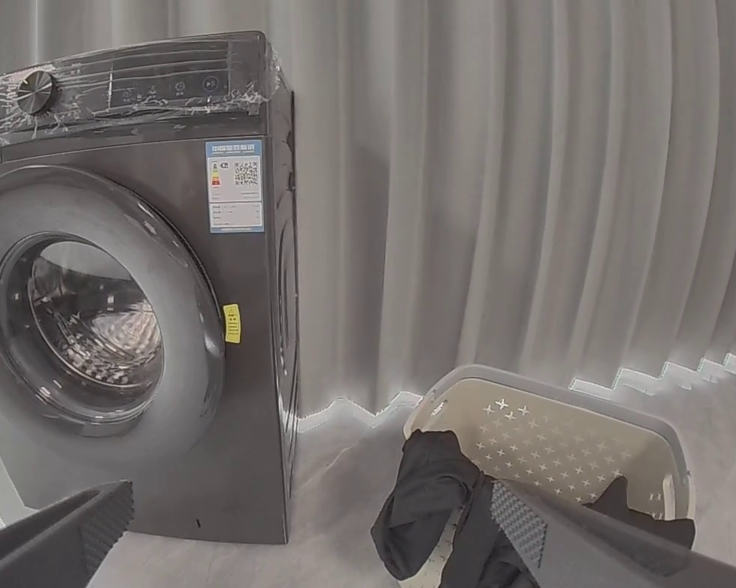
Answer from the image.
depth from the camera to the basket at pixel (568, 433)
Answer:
About 606 millimeters from the camera.
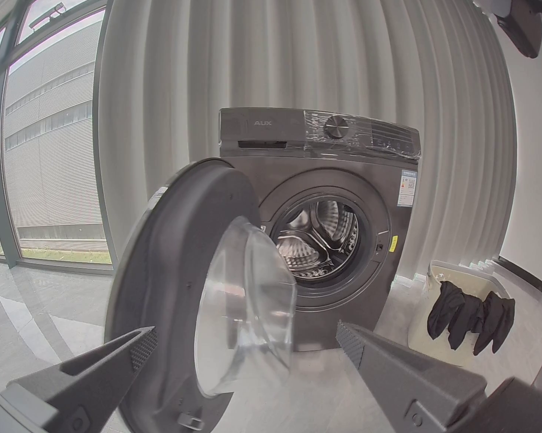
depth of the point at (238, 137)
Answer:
About 453 millimeters from the camera.
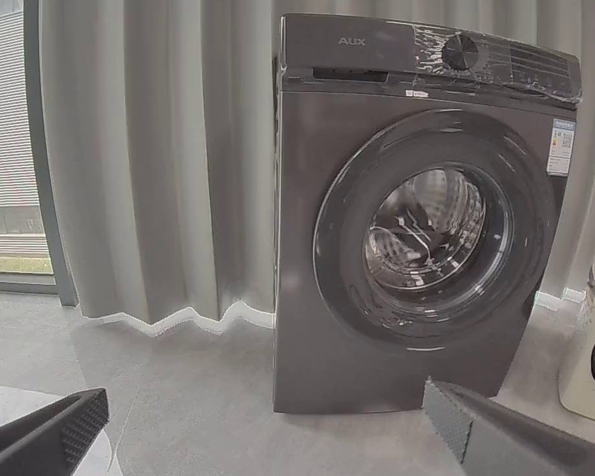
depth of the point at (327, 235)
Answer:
About 562 millimeters from the camera.
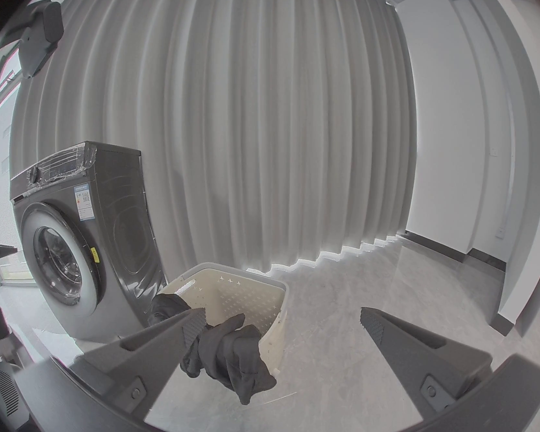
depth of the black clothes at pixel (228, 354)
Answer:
About 279 millimeters from the camera.
